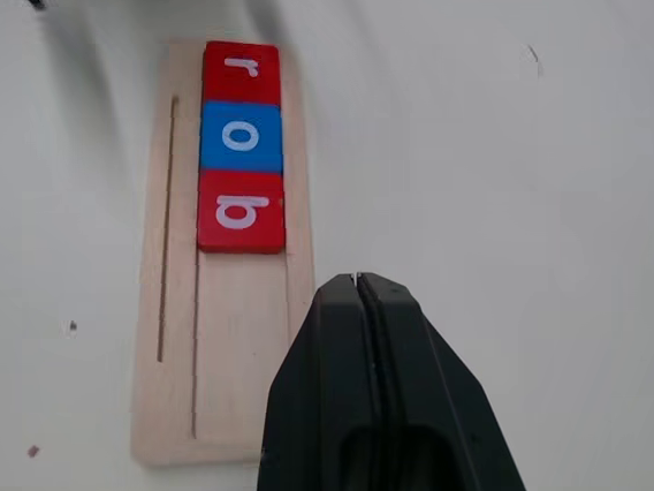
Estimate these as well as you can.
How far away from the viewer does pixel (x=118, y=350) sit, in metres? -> 0.155 metres.
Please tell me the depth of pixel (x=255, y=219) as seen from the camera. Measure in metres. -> 0.176 metres.
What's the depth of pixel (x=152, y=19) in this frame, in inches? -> 7.8 inches.
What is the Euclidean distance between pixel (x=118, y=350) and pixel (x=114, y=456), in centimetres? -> 3.4 centimetres.
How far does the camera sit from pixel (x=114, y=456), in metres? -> 0.145 metres.
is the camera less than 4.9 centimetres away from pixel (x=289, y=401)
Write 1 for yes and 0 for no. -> 0
